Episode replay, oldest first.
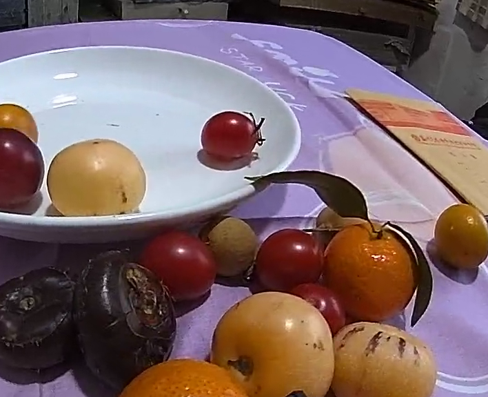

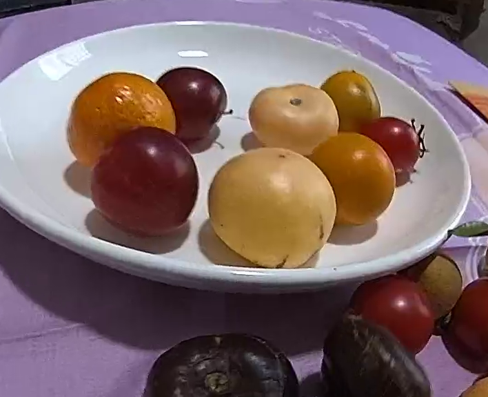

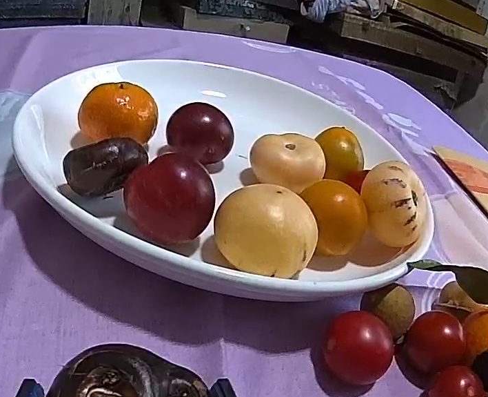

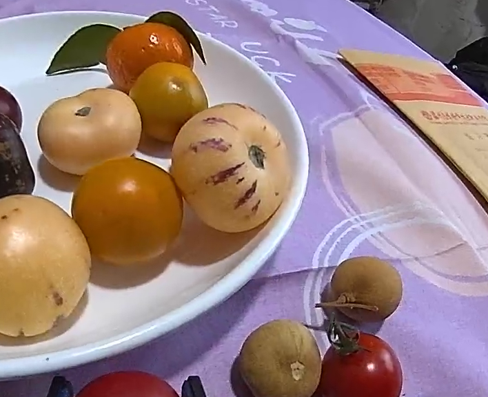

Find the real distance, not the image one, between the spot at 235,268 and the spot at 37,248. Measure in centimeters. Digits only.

5.8

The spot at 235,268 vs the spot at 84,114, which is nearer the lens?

spot at 235,268

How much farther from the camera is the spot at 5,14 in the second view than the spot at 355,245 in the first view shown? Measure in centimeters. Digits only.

85.5

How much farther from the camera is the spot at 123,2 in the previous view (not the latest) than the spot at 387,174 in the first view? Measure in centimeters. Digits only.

86.8

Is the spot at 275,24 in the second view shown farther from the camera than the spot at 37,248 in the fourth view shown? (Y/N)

Y

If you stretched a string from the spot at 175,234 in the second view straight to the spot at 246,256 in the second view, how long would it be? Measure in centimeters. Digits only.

3.4

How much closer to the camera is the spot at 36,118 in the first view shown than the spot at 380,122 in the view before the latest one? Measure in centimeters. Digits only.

17.3

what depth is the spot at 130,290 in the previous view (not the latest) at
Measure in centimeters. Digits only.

17.9

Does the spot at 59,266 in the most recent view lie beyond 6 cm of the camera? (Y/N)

Y

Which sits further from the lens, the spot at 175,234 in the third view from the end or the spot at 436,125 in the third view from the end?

spot at 436,125 in the third view from the end

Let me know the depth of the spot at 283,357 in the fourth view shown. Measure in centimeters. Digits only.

12.3

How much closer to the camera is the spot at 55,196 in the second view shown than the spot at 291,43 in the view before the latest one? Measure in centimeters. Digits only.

121.4

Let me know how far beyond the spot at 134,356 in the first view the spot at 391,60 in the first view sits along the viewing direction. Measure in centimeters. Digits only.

144.2

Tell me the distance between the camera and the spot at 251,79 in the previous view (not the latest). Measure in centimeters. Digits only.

35.8

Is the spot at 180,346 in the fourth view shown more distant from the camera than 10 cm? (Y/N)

Y

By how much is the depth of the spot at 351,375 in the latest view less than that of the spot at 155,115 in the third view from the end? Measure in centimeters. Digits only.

4.9

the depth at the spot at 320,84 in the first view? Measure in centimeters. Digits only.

47.0

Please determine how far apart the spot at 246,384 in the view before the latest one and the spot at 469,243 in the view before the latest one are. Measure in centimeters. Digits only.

24.0

